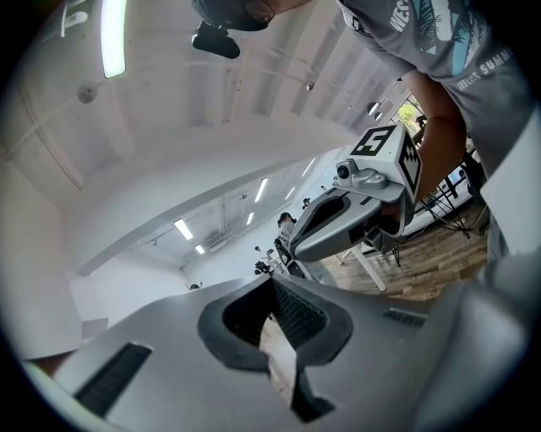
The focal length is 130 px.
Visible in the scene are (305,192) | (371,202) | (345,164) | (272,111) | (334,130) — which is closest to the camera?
(371,202)

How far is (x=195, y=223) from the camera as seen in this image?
3919mm

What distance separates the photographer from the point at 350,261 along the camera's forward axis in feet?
7.32

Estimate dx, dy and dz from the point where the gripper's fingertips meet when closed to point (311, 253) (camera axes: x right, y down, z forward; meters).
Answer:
(0.034, -0.012, 0.017)

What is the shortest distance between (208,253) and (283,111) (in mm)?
6466

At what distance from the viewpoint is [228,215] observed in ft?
16.84

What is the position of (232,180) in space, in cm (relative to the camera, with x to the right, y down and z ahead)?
(-49.4, -42.3, 154.5)

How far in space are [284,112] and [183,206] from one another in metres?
3.55

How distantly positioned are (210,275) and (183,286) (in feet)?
4.41

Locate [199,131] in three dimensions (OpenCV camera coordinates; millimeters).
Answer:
(-1199, -1389, 1741)

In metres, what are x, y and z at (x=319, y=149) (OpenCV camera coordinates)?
(1.195, -1.619, 2.885)

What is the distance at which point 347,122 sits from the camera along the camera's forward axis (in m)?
4.57

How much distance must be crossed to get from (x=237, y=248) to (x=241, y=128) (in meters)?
5.20

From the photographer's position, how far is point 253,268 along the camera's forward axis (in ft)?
18.35

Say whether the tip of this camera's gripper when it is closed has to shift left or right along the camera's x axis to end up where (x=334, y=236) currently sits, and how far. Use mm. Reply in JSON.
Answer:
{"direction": "right", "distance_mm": 56}

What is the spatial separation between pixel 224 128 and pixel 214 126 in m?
0.19

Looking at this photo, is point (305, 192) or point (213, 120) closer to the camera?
point (213, 120)

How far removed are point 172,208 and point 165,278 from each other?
3808mm

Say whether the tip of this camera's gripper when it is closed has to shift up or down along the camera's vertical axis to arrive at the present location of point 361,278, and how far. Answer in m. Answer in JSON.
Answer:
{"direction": "down", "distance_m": 0.895}

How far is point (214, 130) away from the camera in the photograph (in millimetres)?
1871

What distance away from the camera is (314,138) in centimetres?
307.7

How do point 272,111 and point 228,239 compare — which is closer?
point 272,111

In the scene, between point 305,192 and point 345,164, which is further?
point 305,192

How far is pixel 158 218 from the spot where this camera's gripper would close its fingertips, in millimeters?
1532

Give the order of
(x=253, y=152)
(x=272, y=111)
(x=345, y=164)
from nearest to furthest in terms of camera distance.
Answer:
1. (x=345, y=164)
2. (x=253, y=152)
3. (x=272, y=111)

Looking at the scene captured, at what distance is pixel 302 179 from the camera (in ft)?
21.21

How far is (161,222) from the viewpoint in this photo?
115.0 cm
